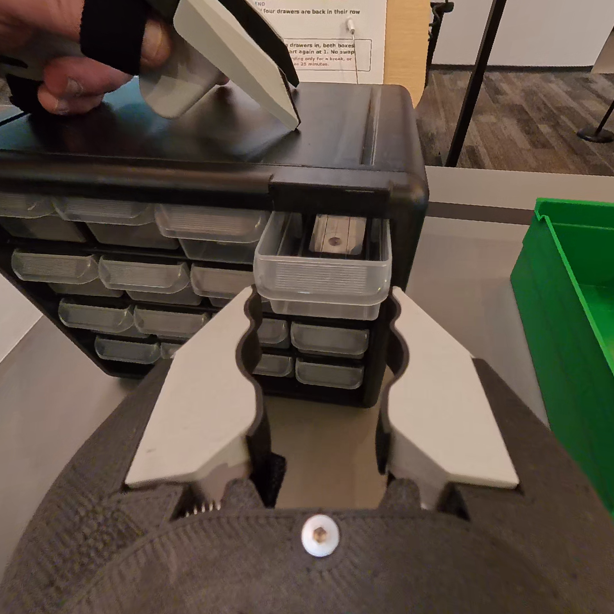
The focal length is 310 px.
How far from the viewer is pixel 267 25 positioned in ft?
0.665

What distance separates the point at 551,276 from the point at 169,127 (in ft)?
1.072

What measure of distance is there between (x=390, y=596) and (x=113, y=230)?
0.218m

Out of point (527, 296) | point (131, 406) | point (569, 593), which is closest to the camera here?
point (569, 593)

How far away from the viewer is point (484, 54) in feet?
5.030

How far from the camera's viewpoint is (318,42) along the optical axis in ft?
1.141

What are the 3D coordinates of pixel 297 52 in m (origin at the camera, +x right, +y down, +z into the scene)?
(-0.008, -0.271, 0.350)

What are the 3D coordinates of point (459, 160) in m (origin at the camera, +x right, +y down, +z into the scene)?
(1.063, -1.002, 2.156)

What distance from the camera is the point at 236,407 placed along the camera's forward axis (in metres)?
0.076

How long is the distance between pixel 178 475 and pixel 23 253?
0.229 meters

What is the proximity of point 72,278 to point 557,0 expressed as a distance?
4939 mm

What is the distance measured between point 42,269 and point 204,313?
0.103 metres

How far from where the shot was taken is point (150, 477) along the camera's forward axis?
0.062m

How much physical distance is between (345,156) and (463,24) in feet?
14.993

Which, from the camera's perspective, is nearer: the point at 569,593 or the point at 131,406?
the point at 569,593

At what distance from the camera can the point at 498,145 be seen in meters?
2.302

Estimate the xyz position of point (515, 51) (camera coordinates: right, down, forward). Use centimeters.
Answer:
(230.3, -279.3, 344.1)

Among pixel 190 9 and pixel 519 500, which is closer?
pixel 519 500

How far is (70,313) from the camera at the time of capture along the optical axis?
0.820ft

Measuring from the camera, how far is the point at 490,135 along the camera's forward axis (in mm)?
2423

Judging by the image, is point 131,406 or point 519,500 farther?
point 131,406

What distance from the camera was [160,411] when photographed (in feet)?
0.248

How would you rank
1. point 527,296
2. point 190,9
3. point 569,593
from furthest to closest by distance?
point 527,296
point 190,9
point 569,593
